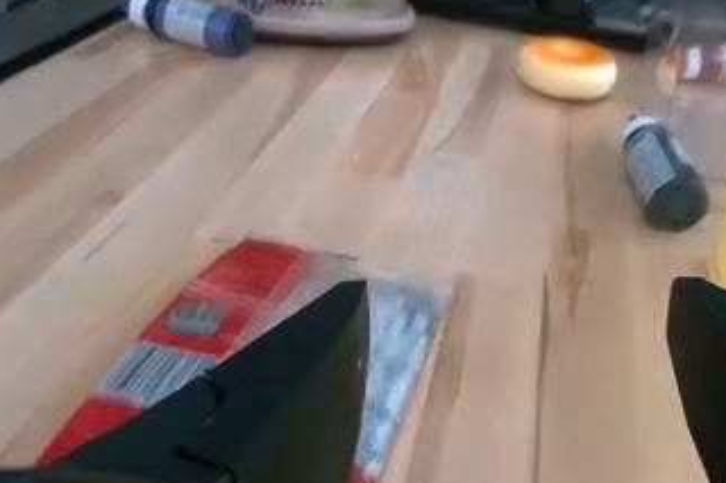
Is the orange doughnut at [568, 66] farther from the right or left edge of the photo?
left

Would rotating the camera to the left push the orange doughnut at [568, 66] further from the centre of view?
yes

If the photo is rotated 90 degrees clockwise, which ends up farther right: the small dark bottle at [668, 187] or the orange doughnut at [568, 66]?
the orange doughnut

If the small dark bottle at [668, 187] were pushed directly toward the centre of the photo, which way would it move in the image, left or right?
left

